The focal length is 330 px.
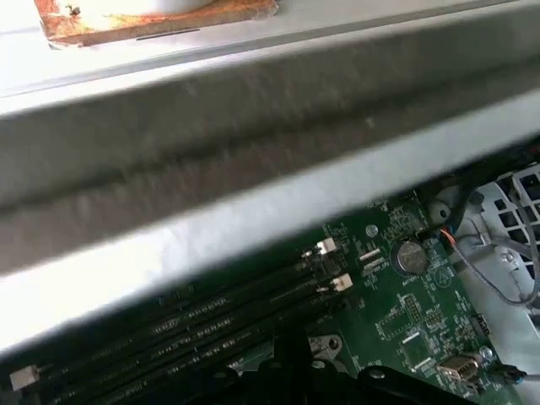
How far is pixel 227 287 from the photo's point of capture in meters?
0.17

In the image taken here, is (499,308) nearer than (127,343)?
No

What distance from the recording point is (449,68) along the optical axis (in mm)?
43

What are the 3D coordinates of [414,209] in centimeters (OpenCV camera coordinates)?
(9.4, 0.2, 21.7)

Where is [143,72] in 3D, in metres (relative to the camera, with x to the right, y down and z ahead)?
(-0.084, -0.088, 0.217)

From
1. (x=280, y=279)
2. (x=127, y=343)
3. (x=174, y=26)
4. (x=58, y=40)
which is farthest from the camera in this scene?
(x=174, y=26)

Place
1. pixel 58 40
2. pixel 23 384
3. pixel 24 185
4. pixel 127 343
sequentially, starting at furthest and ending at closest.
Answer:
1. pixel 58 40
2. pixel 127 343
3. pixel 23 384
4. pixel 24 185

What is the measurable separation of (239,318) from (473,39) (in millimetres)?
154

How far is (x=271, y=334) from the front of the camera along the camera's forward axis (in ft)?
0.56

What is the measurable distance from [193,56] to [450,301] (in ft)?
0.76

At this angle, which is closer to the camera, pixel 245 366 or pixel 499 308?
pixel 245 366

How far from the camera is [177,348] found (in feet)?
0.52

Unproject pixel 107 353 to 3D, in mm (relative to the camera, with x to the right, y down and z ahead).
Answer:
(-75, 68, 152)

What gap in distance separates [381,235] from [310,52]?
0.605 ft

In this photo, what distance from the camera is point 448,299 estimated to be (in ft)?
0.68

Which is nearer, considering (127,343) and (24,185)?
(24,185)

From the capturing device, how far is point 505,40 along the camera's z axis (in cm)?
4.7

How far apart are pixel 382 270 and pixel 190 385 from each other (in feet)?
0.47

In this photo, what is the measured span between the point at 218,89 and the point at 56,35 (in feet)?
0.76

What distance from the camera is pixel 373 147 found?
0.04 m

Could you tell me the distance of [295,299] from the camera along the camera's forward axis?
0.18m

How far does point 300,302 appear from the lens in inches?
7.04

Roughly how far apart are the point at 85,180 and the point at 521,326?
0.954 ft
